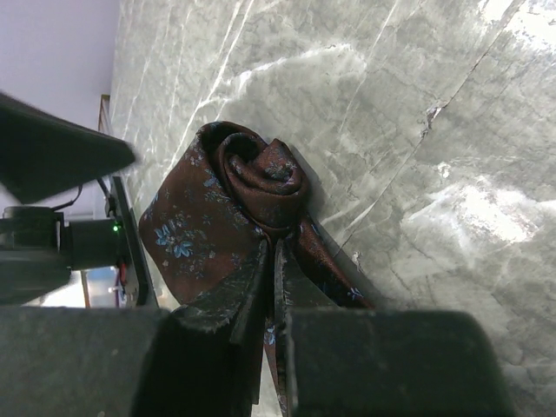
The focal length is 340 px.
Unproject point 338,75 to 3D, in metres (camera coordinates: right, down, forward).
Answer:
(0.021, -0.051, 0.133)

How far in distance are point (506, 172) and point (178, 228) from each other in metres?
0.129

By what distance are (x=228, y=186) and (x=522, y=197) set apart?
102 millimetres

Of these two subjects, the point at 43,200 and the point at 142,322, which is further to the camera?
the point at 43,200

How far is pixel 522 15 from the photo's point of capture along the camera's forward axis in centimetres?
8.2

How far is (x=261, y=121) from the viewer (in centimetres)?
17.9

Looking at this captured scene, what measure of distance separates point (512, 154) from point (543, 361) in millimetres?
51

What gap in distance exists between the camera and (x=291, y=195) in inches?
5.45

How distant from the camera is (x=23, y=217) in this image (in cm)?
36.7

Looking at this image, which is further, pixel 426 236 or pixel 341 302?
pixel 341 302

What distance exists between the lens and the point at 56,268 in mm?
386

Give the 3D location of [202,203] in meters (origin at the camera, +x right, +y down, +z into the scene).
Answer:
(-0.035, -0.001, 0.147)

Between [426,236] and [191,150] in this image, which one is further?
[191,150]

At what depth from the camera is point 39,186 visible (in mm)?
181

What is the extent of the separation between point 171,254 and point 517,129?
0.144 m

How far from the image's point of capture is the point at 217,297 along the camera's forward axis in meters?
0.085

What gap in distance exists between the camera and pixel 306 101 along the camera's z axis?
14.9cm

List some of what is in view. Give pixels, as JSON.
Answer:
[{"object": "tie", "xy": [230, 217]}]
